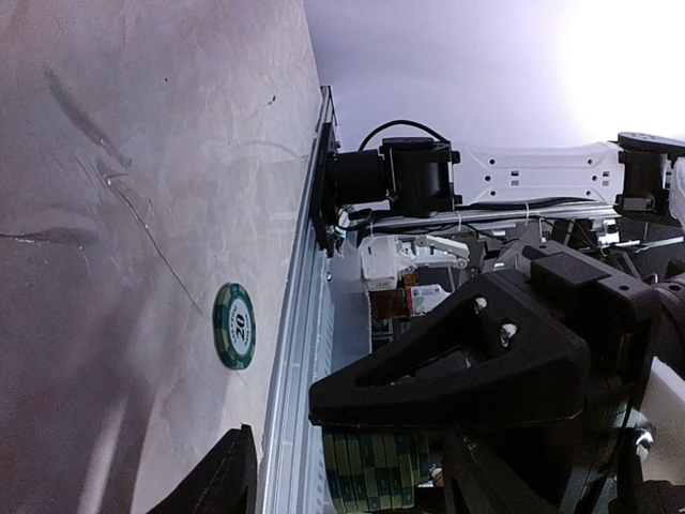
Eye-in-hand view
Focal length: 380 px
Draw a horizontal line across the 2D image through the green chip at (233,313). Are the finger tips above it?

no

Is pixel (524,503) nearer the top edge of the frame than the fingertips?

no

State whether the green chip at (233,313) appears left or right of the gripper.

left

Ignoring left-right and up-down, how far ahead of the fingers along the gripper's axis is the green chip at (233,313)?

2.9 in

